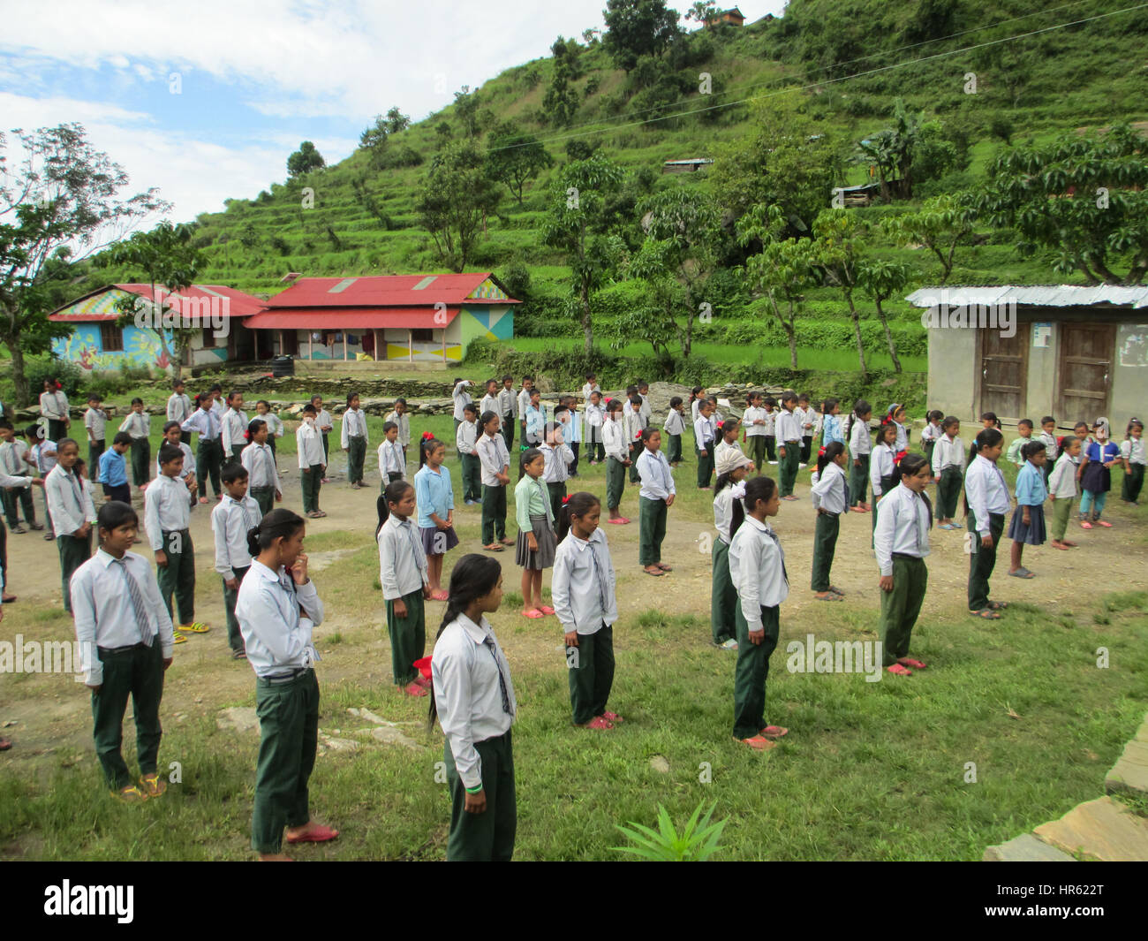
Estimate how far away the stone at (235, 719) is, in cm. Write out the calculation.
Opposite edges: (216, 719), (258, 719)
Actual span ≈ 30.9 cm
Span in pixels = 258 − 216 = 42 px
Focal length ≈ 800 px
Depth = focal length × actual span ÷ span in pixels = 800 × 30.9 ÷ 42 = 588.6 cm
